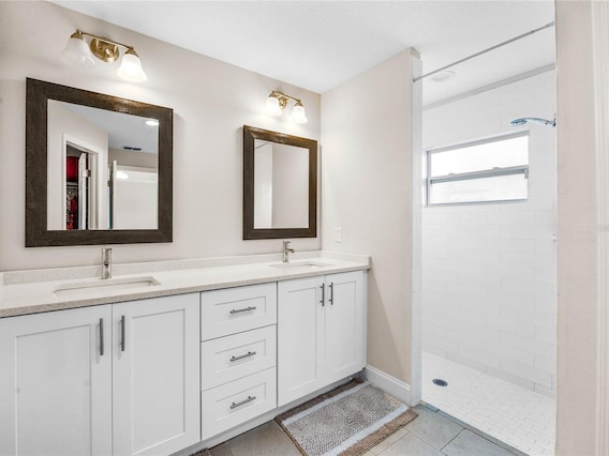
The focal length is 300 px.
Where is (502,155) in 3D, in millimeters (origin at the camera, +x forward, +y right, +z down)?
(2626, 1679, -616)

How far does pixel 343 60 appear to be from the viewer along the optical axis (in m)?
2.25

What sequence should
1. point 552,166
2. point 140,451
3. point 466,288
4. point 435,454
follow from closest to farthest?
point 140,451 < point 435,454 < point 552,166 < point 466,288

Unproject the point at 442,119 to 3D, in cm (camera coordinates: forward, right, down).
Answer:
(296, 133, -105)

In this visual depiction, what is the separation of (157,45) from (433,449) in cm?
298

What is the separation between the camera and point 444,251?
2.94m

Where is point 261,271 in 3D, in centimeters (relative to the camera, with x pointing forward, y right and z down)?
(201, -30, 29)

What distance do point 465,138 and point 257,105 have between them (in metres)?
1.88

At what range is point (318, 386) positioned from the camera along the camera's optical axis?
6.74ft

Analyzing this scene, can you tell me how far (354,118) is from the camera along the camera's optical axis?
2515 mm

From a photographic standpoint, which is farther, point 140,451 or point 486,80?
point 486,80

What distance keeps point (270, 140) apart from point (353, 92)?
0.80 meters

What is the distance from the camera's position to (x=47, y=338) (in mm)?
1158

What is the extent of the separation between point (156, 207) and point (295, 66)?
149cm

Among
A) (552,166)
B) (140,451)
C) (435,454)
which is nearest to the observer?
(140,451)

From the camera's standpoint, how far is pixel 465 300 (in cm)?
276

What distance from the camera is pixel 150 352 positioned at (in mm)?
1382

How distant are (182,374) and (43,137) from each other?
1.46m

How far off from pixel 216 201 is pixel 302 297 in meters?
0.94

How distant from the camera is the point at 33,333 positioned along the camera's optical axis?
3.71 feet

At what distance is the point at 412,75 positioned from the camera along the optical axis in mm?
2106

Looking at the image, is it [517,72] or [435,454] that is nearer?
[435,454]

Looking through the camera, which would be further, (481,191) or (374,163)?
(481,191)
